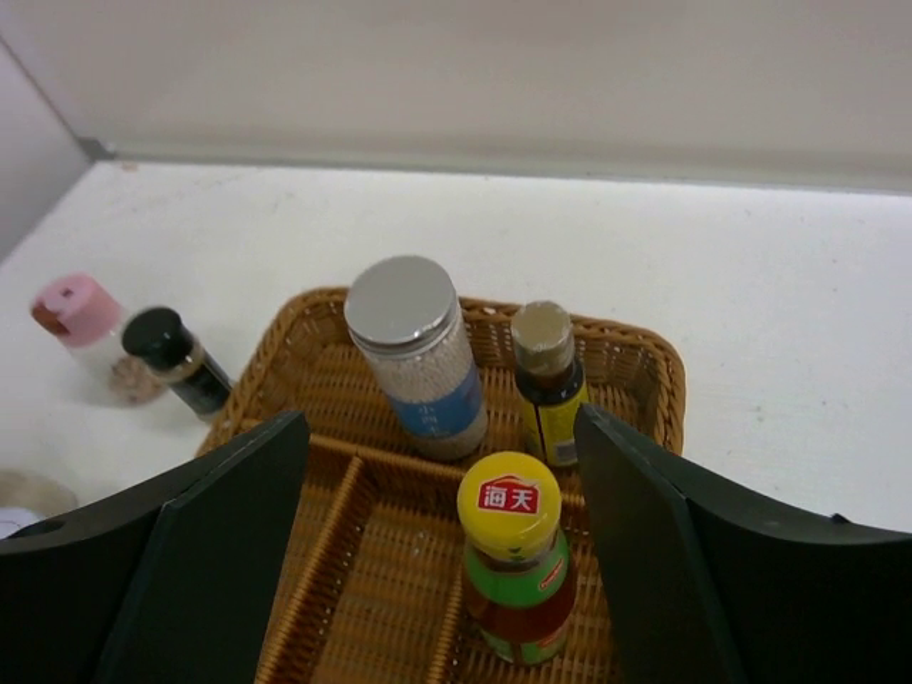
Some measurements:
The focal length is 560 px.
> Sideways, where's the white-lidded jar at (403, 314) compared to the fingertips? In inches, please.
Measured left/right from the fingertips, the white-lidded jar at (403, 314) sits 0.8 in to the left.
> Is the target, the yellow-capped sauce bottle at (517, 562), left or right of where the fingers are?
Relative to my fingers, the yellow-capped sauce bottle at (517, 562) is on my right.
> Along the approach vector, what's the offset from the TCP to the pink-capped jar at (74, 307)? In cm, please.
The approach-axis offset between the TCP and the pink-capped jar at (74, 307) is 19.7 cm.
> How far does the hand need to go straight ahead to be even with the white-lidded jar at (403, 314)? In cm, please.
The forward distance from the fingertips along the gripper's axis to the white-lidded jar at (403, 314) is 11.2 cm.
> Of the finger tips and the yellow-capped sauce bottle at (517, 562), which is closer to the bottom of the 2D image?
The yellow-capped sauce bottle at (517, 562) is nearer the bottom of the 2D image than the finger tips.
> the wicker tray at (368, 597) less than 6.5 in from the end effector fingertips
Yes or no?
No
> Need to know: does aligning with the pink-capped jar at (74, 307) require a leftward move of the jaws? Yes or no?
Yes
